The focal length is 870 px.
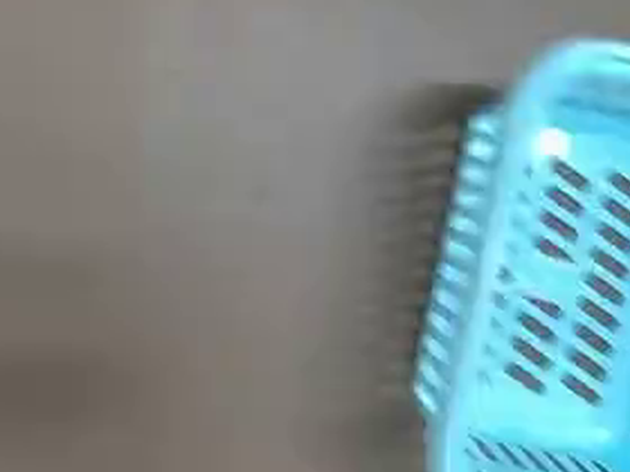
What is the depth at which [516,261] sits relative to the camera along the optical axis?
2.083 feet

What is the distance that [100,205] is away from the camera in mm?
592

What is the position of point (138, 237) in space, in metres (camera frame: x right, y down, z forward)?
(-0.123, 0.001, 0.598)

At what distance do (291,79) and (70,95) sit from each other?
6.03 inches

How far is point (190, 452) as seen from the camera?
0.616 m

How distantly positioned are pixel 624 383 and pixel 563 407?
0.045 meters

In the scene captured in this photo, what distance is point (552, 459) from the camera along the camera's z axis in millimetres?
626

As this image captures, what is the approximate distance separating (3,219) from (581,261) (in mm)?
404

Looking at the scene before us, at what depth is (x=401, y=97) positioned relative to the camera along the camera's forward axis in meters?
0.617

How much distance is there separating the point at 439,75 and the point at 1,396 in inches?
14.98

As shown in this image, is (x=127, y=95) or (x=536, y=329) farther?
(x=536, y=329)

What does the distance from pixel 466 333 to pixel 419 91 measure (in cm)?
19.6

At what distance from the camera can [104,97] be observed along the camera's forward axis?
587mm

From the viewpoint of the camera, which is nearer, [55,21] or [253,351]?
[55,21]

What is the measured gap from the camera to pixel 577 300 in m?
0.644

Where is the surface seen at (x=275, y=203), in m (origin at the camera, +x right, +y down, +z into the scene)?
(-0.029, -0.023, 0.610)

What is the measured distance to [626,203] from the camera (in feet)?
2.106

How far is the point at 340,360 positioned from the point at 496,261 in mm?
175

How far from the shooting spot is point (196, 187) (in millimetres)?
601

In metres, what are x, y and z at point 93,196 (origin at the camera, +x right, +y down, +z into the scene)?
(-0.154, -0.027, 0.591)
